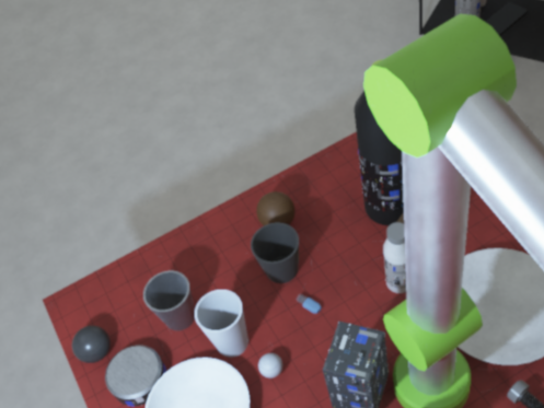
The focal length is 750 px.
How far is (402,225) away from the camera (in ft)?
3.450

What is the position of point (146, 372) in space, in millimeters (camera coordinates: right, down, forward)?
(-183, 245, 1094)

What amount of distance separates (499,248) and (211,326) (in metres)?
0.454

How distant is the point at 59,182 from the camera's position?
2236 millimetres

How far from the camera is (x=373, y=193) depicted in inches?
45.83

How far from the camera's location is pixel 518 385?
3.259 feet

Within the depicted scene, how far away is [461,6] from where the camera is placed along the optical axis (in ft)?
7.523

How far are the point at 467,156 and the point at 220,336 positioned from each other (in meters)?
0.586

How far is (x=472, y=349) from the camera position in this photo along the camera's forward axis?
1048 millimetres

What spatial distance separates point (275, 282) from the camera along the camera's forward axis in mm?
1191

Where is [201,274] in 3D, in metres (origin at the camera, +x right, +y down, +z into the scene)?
(-0.114, 0.114, 1.224)

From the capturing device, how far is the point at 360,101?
41.37 inches

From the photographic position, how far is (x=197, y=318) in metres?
1.058

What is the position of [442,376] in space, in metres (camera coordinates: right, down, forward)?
(0.221, 0.224, 0.958)

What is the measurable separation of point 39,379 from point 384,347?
114.3 cm

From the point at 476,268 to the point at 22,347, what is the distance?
125.1 cm
